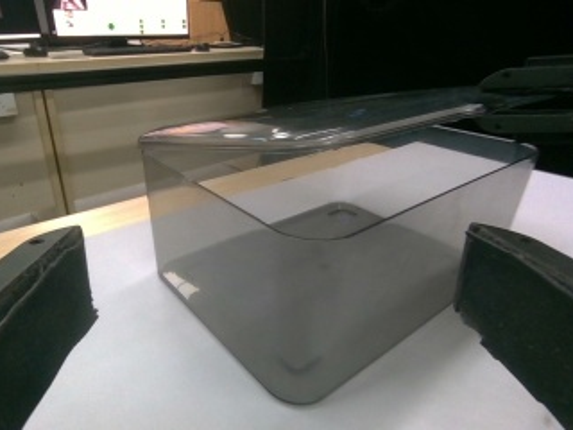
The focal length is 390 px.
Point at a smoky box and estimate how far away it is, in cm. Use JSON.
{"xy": [317, 303], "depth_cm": 16.7}
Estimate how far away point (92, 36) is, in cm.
157.1
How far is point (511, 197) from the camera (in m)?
0.252
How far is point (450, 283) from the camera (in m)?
0.244
